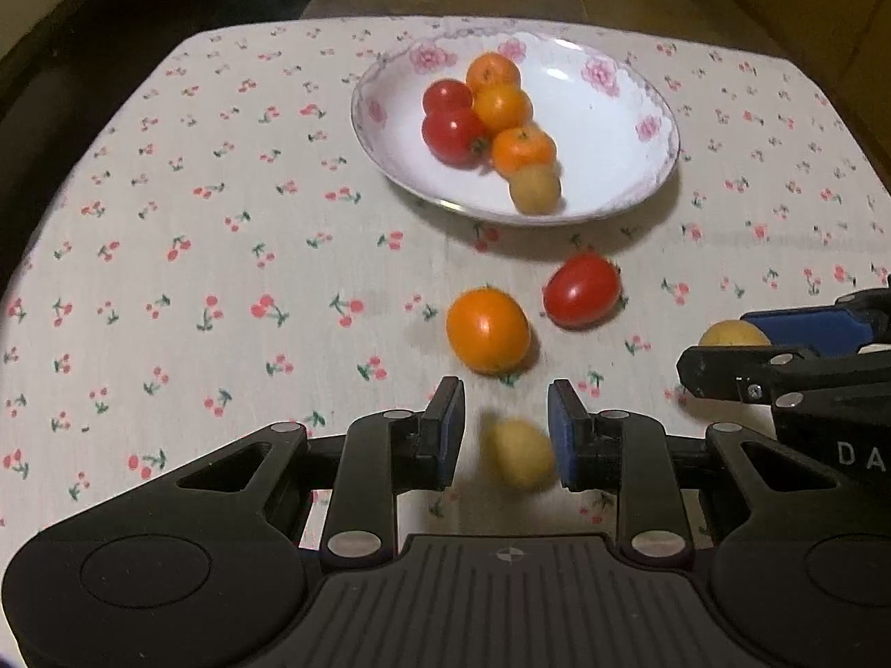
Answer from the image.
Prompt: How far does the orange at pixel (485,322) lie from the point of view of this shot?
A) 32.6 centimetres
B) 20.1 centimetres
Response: B)

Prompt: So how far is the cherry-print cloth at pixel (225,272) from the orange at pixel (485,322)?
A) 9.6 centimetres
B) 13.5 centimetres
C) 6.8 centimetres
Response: B)

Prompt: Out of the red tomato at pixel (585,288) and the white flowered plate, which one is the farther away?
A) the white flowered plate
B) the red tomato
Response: A)

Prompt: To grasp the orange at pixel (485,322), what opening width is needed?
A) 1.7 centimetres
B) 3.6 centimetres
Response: B)

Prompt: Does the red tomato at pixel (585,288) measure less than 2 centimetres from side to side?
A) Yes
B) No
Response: B)

